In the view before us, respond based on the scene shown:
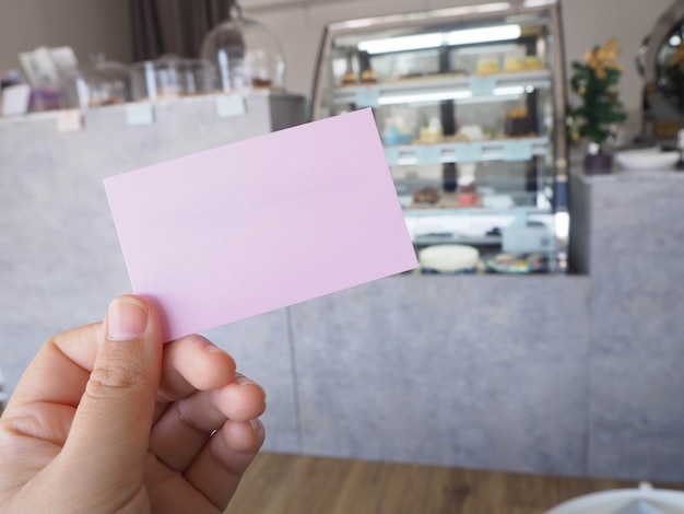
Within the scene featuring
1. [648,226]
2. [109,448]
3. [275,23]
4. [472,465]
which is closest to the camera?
[109,448]

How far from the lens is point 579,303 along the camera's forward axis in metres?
1.93

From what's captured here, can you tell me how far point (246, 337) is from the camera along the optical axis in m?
2.25

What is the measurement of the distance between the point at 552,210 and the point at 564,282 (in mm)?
284

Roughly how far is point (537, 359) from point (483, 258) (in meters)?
0.43

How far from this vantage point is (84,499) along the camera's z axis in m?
0.52

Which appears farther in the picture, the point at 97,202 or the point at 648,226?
the point at 97,202

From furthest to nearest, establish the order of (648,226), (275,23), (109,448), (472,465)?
(275,23), (472,465), (648,226), (109,448)

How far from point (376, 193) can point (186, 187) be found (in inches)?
7.4

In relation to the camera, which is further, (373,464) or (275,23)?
(275,23)

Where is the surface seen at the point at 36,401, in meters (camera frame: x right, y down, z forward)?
(-0.33, 0.15, 0.59)

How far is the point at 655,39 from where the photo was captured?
111 inches

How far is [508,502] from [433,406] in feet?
1.36

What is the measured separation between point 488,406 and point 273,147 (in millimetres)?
1787

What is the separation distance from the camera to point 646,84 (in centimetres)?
285

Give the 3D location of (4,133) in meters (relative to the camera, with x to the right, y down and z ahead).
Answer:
(-1.37, -0.50, 2.25)

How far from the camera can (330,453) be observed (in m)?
2.28

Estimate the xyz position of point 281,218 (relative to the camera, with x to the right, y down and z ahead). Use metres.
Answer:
(-0.06, -0.04, 0.54)

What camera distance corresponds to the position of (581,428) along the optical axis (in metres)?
2.02

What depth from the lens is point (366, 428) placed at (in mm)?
2219

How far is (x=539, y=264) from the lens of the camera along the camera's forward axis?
2.09 m

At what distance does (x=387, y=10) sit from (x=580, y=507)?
4.19 meters

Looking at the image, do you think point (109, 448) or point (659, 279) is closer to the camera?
point (109, 448)
